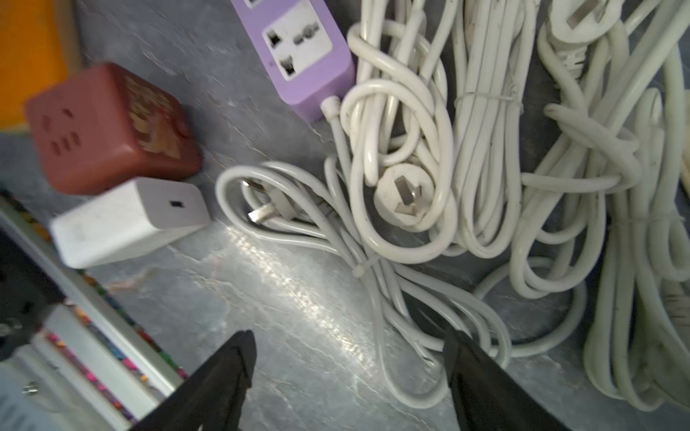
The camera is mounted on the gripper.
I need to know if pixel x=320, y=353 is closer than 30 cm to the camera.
yes
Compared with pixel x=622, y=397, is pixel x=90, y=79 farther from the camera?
no
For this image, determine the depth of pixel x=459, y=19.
15.7 cm
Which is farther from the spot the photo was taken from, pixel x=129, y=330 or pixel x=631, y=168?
pixel x=129, y=330
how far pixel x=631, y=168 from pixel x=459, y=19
12.9 cm
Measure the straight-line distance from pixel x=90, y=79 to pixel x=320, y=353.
21.3 cm
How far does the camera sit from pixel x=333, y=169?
15.8 cm
